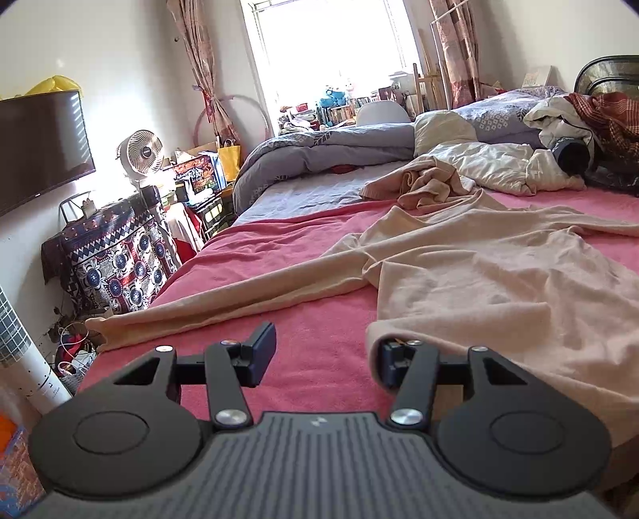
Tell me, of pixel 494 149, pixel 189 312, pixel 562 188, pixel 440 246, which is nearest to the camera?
pixel 189 312

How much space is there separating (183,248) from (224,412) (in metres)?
1.840

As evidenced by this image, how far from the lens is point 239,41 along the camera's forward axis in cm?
206.3

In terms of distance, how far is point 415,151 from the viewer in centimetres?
103.3

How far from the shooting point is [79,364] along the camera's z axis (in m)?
0.852

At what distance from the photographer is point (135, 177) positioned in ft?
4.136

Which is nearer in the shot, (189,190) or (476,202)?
(476,202)

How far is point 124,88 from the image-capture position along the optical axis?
1498 mm

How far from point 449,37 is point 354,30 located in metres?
1.183

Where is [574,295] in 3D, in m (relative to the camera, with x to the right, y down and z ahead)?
(0.263, 0.036, 0.225)

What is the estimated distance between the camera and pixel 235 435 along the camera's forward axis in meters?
0.053

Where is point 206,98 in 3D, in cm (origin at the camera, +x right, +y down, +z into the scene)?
(-101.7, -143.3, 222.4)

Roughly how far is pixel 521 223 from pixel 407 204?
0.824 feet

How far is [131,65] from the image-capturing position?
1535 millimetres

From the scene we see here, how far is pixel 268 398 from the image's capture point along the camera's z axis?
232 mm

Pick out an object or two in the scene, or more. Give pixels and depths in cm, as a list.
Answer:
- pink-blanketed bed (311,327): 31.3 cm
- long-sleeved beige cotton garment (499,272): 31.1 cm

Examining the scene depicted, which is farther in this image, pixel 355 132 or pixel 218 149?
pixel 218 149

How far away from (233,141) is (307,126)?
2.415ft
